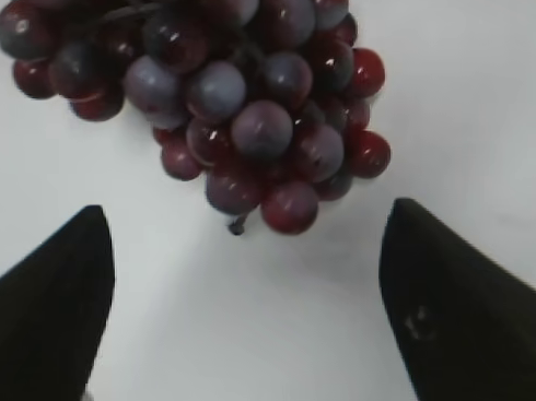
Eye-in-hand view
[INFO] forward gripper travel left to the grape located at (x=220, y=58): 4 centimeters
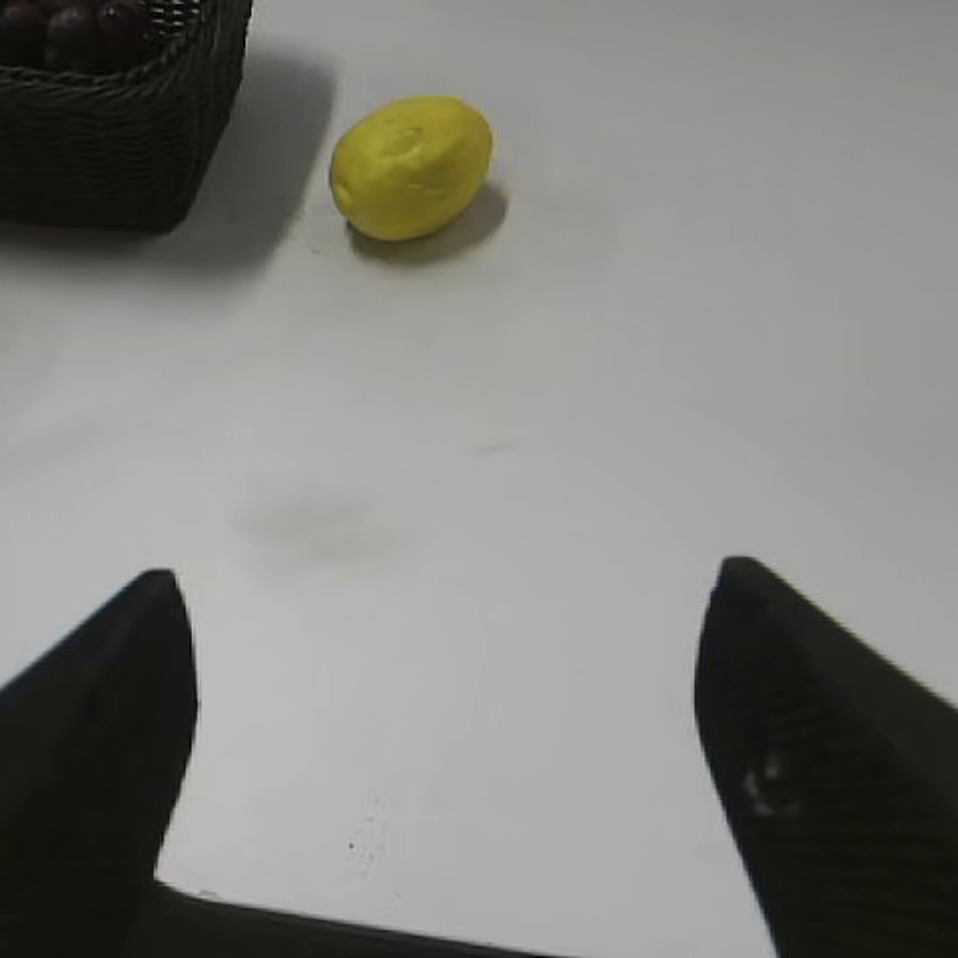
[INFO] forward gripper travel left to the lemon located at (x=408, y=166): 35 centimeters
